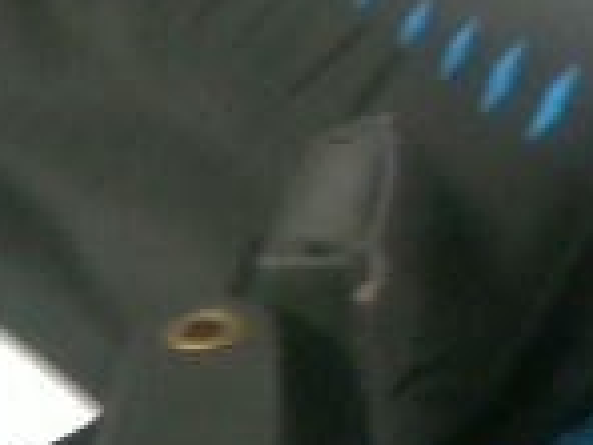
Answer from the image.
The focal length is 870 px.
Q1. In this image, is point (330, 94) over 36 centimeters away from the camera?
A1. No.

Q2. So how far away from us is point (70, 46) in this picture (cm)?
A2. From the viewpoint of this photo, point (70, 46) is 18.3 centimeters away.

Q3. Estimate the camera's range to point (246, 150). (in cm)
A3. In this image, the depth of point (246, 150) is roughly 16.0 centimeters.

Q4. Check whether point (18, 114) lies at a greater depth than point (450, 386).
A4. Yes.

Q5. how far between point (330, 94) and point (246, 150)
(in cm)
A5. The segment joining point (330, 94) and point (246, 150) has a length of 1.8 centimeters.

Q6. Is point (202, 346) at less than 10 centimeters from the camera?
A6. Yes.

Q7. Distance of point (82, 222) from the lens (cm)?
A7. The distance between the lens and point (82, 222) is 17.9 centimeters.

